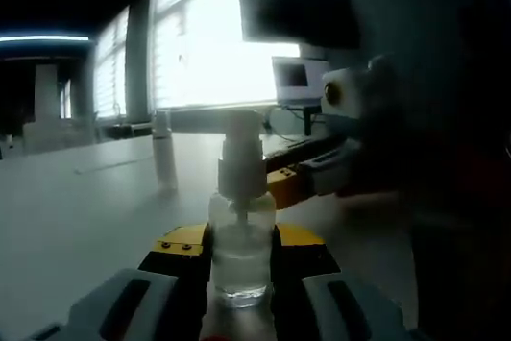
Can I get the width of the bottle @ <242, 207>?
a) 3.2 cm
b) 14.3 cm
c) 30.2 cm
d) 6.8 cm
a) 3.2 cm
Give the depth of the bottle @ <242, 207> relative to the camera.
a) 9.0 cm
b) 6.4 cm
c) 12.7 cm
a) 9.0 cm
